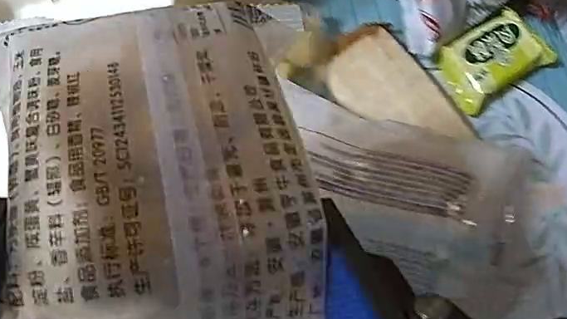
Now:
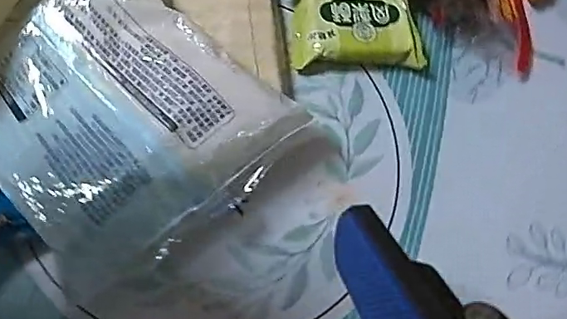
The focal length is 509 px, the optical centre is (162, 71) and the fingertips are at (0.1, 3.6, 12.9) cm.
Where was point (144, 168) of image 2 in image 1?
[435, 255]
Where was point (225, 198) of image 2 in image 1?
[493, 243]
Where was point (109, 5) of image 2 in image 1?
[320, 142]
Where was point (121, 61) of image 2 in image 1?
[363, 184]
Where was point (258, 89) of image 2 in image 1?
[476, 147]
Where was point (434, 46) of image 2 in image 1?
[549, 38]
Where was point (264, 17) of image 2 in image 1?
[428, 87]
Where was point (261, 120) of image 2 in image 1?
[493, 170]
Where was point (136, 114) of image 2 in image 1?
[404, 218]
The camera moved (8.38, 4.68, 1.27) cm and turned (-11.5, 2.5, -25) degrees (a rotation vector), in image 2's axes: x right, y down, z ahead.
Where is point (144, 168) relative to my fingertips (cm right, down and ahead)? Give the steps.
In image 1: (435, 255)
Lens distortion: too large to triangulate
Depth by eye ≈ 19.9 cm
Right of the camera = (x − centre x) × depth ÷ focal length = (144 − 162) × 19.9 ÷ 509 = -0.7 cm
Down from the camera = (y − centre y) × depth ÷ focal length = (168 − 71) × 19.9 ÷ 509 = 3.8 cm
Offset = (right, down, depth) − fingertips = (-0.7, 3.8, 19.9) − (0.1, 3.6, 12.9) = (-0.8, 0.2, 7.0) cm
Between the fingers? no
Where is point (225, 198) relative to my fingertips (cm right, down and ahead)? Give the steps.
In image 1: (493, 243)
Lens distortion: too large to triangulate
Depth by eye ≈ 21.7 cm
Right of the camera = (x − centre x) × depth ÷ focal length = (225 − 162) × 21.7 ÷ 509 = 2.7 cm
Down from the camera = (y − centre y) × depth ÷ focal length = (198 − 71) × 21.7 ÷ 509 = 5.4 cm
Offset = (right, down, depth) − fingertips = (2.7, 5.4, 21.7) − (0.1, 3.6, 12.9) = (2.6, 1.8, 8.8) cm
Between the fingers? no
